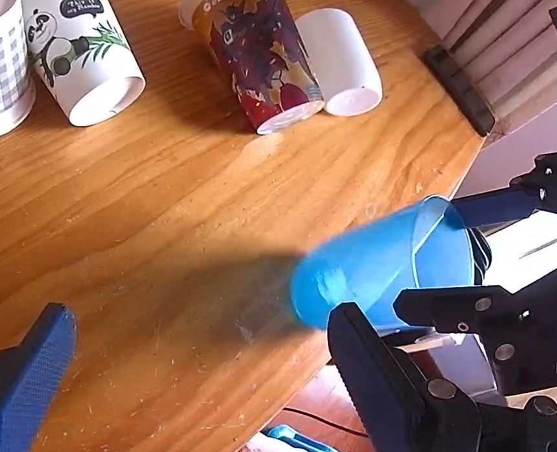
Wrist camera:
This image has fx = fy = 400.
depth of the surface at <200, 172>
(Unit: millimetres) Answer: About 255 mm from the camera.
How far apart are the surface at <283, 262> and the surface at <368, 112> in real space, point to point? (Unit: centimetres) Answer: Around 19.8 cm.
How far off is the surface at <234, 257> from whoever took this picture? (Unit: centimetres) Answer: 24.6 cm from the camera.
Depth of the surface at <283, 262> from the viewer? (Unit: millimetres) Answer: I'd say 263 mm.
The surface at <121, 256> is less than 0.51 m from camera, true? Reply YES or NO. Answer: YES.
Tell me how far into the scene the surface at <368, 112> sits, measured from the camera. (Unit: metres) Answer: Somewhere near 0.378 m.
